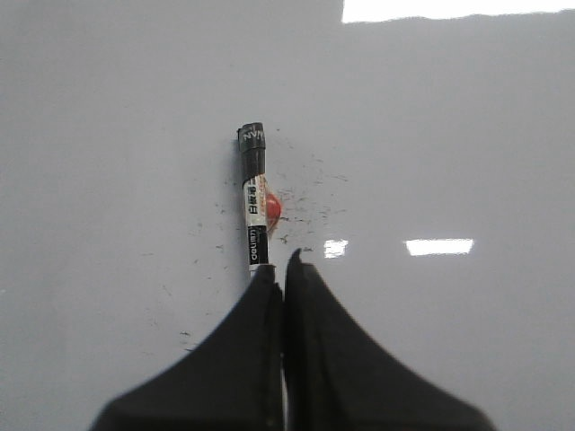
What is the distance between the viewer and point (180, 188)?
35.4 cm

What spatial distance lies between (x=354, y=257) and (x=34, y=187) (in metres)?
0.260

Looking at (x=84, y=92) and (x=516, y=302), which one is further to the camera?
(x=84, y=92)

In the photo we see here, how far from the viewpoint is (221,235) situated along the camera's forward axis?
346 mm

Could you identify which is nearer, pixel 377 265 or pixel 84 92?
pixel 377 265

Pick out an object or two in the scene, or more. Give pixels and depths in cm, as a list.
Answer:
- whiteboard [109, 135]: 36.2 cm
- black-and-white marker [256, 198]: 32.5 cm

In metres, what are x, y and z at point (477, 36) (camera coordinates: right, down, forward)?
(0.160, -0.135, 0.376)

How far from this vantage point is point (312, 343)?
83 mm

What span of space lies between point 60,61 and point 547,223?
41.7cm

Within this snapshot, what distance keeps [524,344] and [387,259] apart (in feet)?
0.380

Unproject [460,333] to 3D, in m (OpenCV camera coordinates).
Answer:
(0.129, 0.103, 0.332)

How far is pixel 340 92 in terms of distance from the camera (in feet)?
1.205

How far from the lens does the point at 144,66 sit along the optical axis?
372mm

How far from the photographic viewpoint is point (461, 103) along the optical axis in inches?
14.39

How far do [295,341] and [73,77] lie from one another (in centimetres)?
35.2

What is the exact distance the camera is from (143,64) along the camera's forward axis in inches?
14.67

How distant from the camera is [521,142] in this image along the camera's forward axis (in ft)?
1.179

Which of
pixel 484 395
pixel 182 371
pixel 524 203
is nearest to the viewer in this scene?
pixel 182 371
